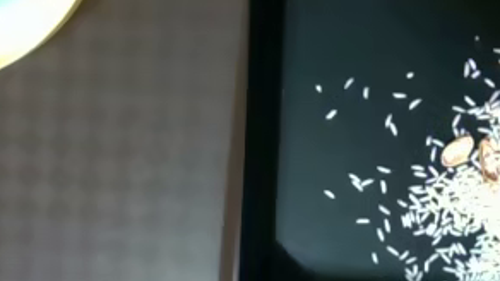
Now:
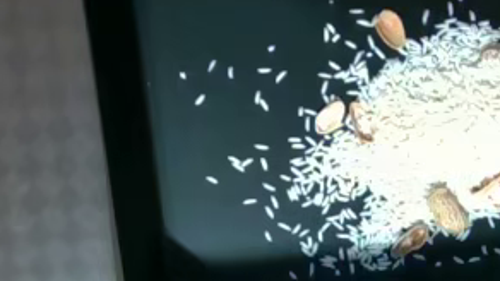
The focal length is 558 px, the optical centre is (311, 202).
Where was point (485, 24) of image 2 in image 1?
out of view
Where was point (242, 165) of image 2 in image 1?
[361, 184]
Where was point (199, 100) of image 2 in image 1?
[330, 114]
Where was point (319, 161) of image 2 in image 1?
[438, 192]
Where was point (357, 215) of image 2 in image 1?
[466, 251]
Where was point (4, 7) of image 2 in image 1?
[160, 0]
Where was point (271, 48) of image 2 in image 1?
[409, 75]
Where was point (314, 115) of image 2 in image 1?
[441, 147]
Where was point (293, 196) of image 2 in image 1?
[407, 222]
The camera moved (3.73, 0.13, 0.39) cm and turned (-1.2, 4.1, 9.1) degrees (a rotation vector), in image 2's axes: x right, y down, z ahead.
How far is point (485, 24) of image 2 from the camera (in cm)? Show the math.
Same point in image 1: out of view, so can't triangulate
Estimated depth ≈ 26.8 cm
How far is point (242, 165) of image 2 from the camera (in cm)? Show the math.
Same point in image 1: (361, 184)
Lens distortion: small
With the camera's turn undone = (361, 184) rotated by (1.2, -4.1, -9.1) degrees = (317, 168)
Disparity in x = 317 − 242 = 75 px
Pixels from centre = 317 − 311 = 6 px
Depth = (focal length × move right − pixels from centre × move ahead) / disparity = (558 × 3.73 − 6 × 0.39) / 75 = (2081.34 − 2.34) / 75 = 2079 / 75 = 27.7 cm
